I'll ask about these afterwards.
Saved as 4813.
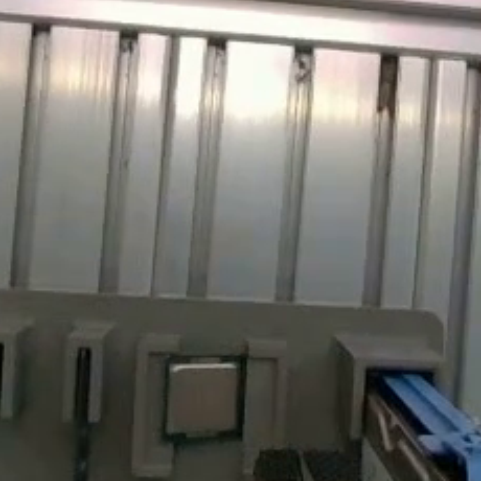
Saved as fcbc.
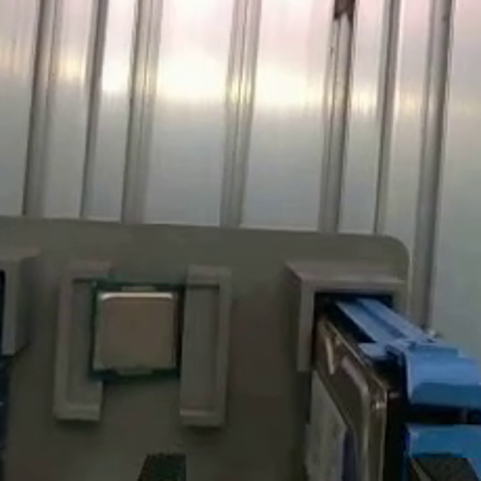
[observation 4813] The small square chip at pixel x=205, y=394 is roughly 33 millimeters across.
